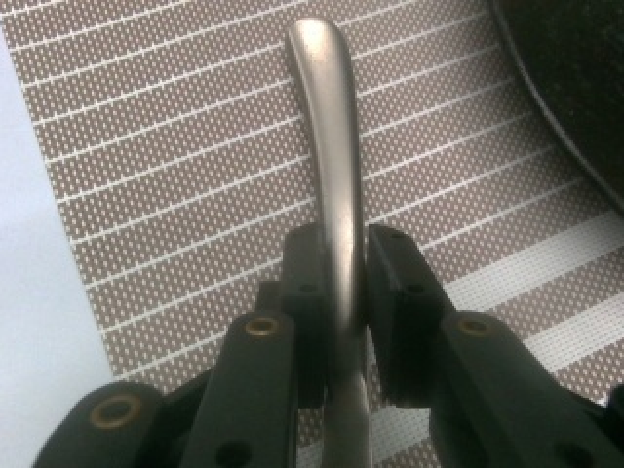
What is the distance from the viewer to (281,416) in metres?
0.053

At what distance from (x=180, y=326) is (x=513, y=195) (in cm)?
10.3

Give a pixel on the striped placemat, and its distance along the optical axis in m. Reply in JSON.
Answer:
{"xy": [184, 147], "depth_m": 0.121}

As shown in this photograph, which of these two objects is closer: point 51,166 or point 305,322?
point 305,322

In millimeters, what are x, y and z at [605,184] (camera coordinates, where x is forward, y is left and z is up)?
(103, -71, 12)

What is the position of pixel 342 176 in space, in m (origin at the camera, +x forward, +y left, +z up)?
(0.098, -0.007, 0.013)

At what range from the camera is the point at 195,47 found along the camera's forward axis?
5.08 inches

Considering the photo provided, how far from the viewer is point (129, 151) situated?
12.0 centimetres

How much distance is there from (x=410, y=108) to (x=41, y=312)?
119 mm

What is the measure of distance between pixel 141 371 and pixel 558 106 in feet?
0.416

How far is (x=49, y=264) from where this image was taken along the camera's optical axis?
11.0 centimetres

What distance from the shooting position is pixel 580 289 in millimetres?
122

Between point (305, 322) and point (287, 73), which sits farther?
point (287, 73)

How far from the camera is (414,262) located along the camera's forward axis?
0.275 feet

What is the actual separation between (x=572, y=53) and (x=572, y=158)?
0.124ft

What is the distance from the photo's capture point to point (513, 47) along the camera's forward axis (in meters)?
0.110

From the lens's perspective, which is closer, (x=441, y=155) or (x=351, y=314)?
(x=351, y=314)

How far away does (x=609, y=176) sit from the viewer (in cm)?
10.5
